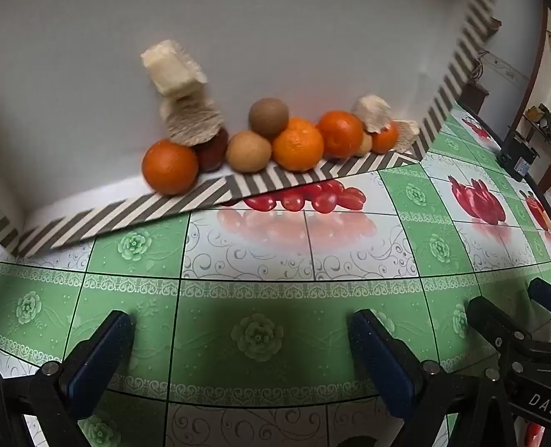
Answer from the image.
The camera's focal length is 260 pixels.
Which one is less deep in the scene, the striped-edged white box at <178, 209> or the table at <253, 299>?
table
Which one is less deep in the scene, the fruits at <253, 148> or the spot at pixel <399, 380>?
spot at pixel <399, 380>
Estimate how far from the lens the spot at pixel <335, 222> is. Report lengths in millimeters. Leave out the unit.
153
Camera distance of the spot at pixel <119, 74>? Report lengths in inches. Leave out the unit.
3.7
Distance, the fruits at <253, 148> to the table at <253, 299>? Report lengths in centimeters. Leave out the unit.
8.4
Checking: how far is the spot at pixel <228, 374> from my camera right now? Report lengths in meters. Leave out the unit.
0.093
